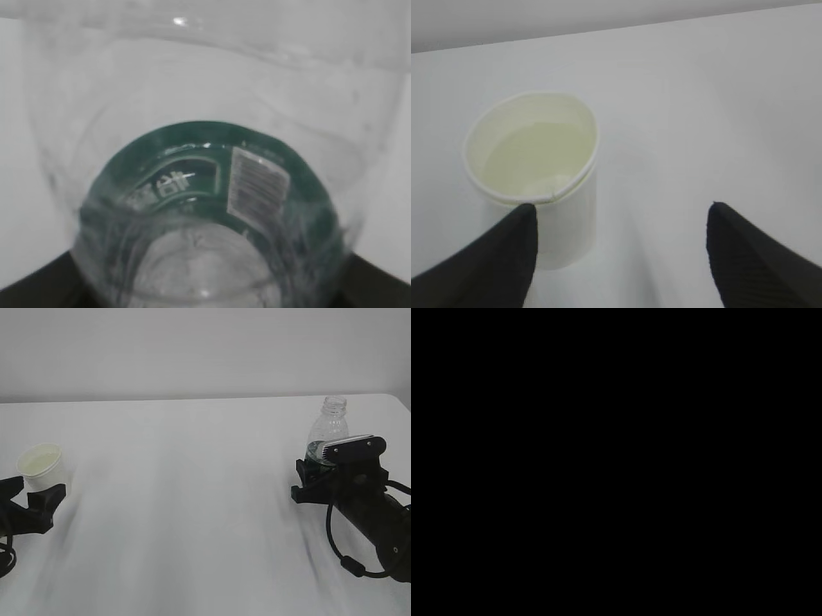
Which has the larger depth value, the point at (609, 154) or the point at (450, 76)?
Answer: point at (450, 76)
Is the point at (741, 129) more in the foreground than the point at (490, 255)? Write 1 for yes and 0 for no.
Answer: 0
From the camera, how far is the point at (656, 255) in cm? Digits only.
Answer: 23.6
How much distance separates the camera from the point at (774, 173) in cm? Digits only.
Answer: 27.9
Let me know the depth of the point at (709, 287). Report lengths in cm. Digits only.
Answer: 21.7
